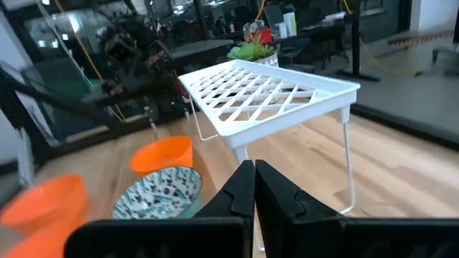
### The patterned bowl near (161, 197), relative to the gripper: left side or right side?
Left.

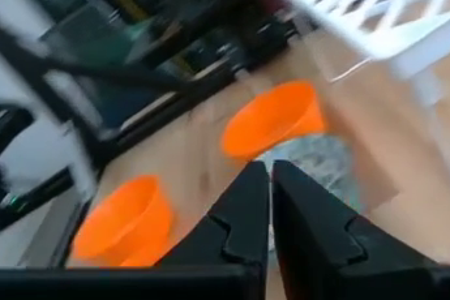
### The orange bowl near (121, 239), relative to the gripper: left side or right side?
Left.

